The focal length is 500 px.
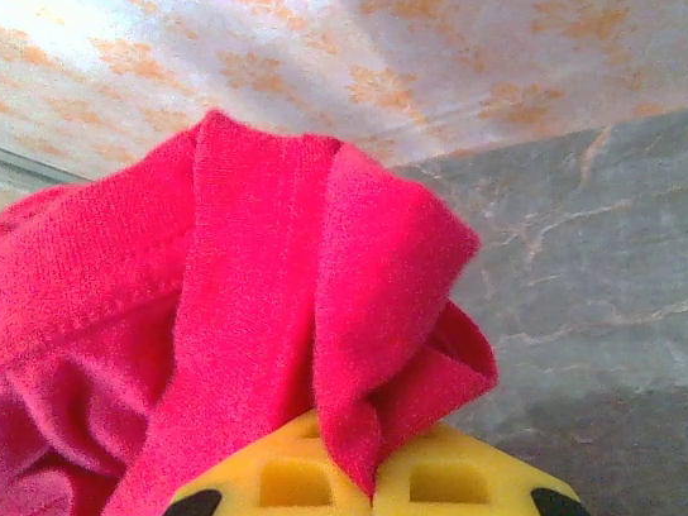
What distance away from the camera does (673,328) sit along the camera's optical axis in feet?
0.84

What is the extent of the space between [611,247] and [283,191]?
26.3 cm

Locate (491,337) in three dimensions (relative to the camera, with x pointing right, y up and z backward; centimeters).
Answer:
(10.2, -5.4, -33.6)

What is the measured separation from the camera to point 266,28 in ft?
0.99

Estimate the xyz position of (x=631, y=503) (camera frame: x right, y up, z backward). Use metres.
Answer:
(0.151, -0.129, -0.250)

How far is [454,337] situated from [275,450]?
0.04 m

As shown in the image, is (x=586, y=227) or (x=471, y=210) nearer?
(x=586, y=227)

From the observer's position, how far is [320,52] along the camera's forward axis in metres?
0.32

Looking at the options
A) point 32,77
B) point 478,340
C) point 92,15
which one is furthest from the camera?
point 32,77

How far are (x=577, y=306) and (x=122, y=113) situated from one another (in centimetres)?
41.5

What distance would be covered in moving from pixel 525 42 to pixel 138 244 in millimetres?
249

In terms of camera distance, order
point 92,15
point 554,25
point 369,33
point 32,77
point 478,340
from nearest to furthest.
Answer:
point 478,340 → point 554,25 → point 369,33 → point 92,15 → point 32,77

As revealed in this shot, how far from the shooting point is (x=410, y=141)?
1.332ft

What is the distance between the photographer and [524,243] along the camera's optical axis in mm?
336

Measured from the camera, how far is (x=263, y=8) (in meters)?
0.29

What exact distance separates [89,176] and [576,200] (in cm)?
59.4

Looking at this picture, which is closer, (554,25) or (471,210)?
(554,25)

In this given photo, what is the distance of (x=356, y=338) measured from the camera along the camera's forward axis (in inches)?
2.80

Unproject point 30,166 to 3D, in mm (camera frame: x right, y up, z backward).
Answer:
(-384, 113, -625)

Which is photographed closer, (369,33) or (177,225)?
(177,225)

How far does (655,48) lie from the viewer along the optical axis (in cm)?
25.3

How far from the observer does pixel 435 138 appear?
0.39m

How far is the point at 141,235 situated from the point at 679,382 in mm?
269
